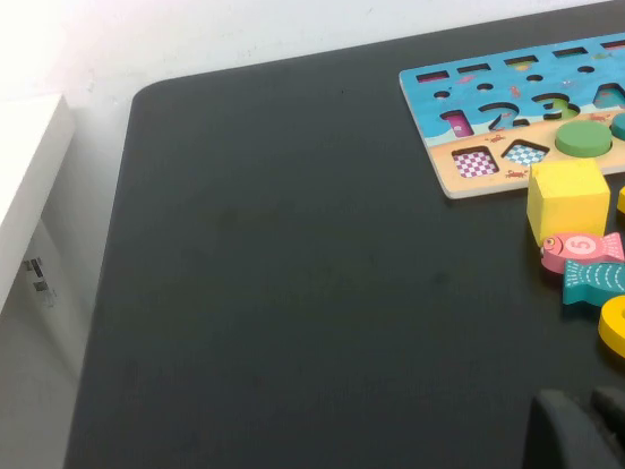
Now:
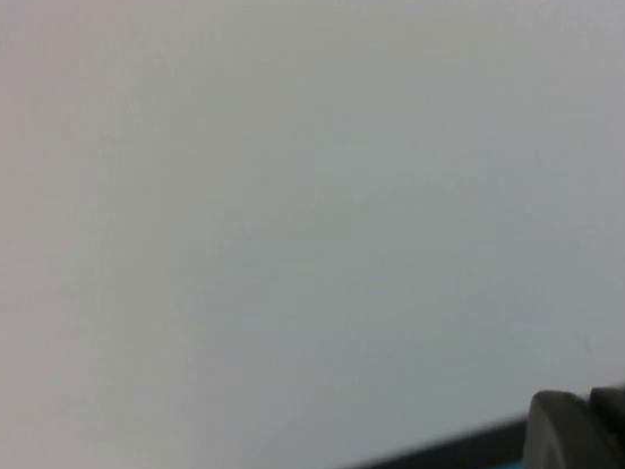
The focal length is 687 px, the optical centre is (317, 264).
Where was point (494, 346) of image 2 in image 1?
out of view
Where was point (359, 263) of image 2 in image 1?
out of view
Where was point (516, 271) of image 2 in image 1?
out of view
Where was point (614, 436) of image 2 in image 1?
on the gripper
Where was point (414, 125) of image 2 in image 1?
out of view
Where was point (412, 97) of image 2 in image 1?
out of view
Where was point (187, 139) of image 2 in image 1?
out of view
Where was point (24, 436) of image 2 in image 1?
out of view
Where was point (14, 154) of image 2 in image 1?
out of view
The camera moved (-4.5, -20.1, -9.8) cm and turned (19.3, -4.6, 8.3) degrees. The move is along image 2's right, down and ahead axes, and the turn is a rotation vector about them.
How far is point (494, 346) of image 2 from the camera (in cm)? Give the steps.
Same point in image 1: out of view, so can't triangulate
Depth ≈ 75.8 cm
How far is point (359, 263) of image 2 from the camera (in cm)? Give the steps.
Same point in image 1: out of view, so can't triangulate
Depth ≈ 70.0 cm
